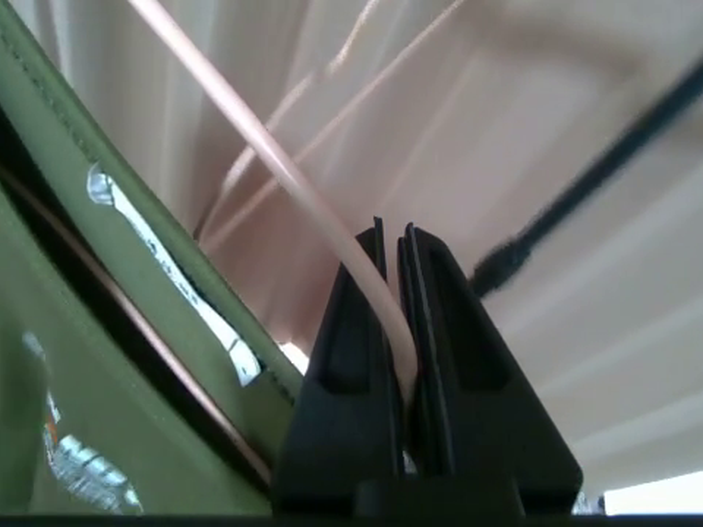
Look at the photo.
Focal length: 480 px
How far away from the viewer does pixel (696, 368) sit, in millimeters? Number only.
787
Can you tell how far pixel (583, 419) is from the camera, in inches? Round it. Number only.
39
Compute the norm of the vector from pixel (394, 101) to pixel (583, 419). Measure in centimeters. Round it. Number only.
80
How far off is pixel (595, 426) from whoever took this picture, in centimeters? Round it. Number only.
100
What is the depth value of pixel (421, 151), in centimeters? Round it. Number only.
63
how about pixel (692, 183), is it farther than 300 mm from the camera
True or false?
True
